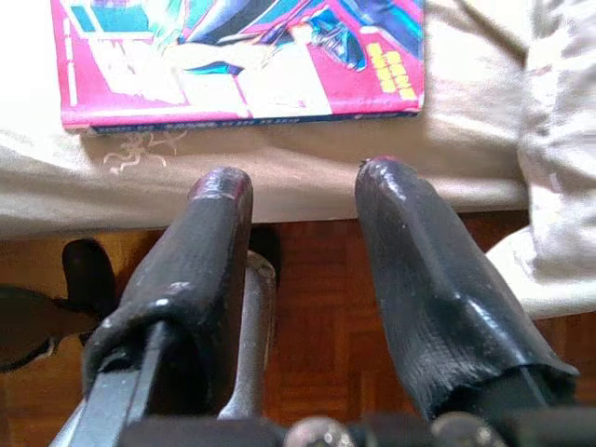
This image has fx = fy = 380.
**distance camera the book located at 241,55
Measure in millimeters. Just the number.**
211

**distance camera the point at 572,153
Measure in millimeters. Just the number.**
181

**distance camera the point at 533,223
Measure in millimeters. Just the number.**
211

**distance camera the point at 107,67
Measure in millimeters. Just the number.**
216

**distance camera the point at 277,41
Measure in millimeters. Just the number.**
210

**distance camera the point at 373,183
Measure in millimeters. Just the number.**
87

